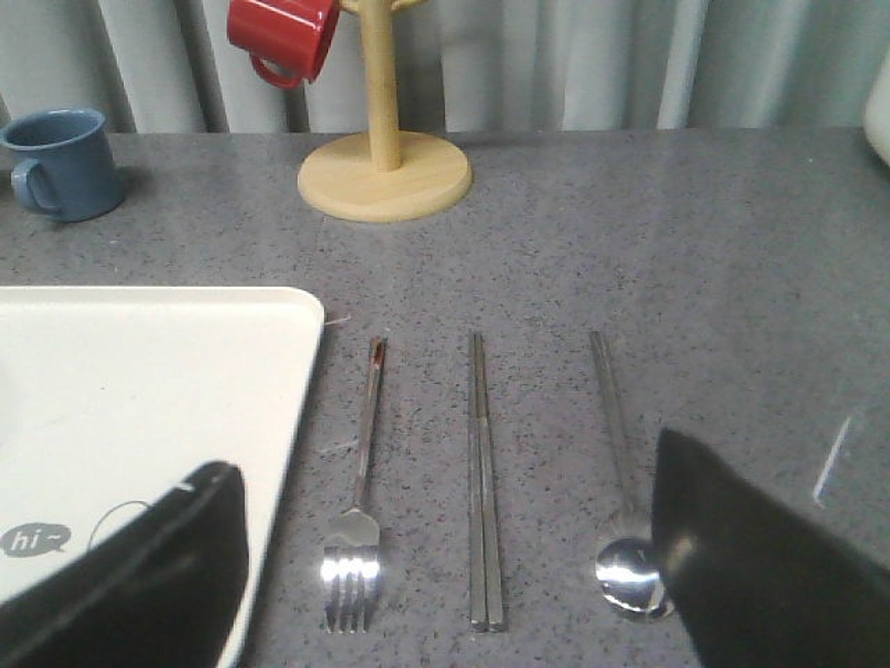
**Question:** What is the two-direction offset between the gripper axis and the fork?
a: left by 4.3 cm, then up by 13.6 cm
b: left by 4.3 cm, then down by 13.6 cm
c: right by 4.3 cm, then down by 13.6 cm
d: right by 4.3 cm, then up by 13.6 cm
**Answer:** b

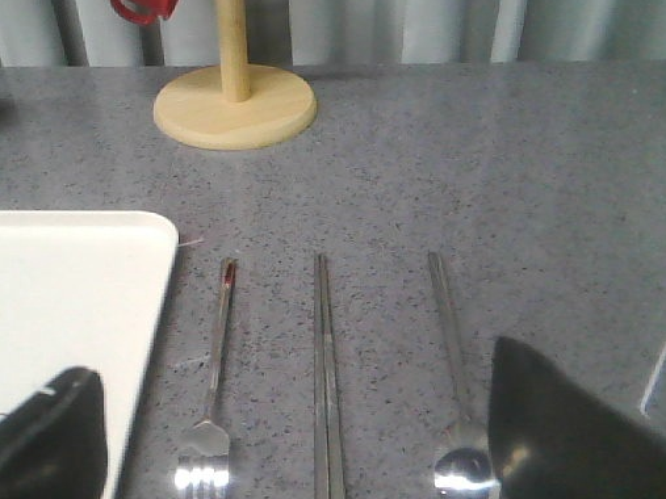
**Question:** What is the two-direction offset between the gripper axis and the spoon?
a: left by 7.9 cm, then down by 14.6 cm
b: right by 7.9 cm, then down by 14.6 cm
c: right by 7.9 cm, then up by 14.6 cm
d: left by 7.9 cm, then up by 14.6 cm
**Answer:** b

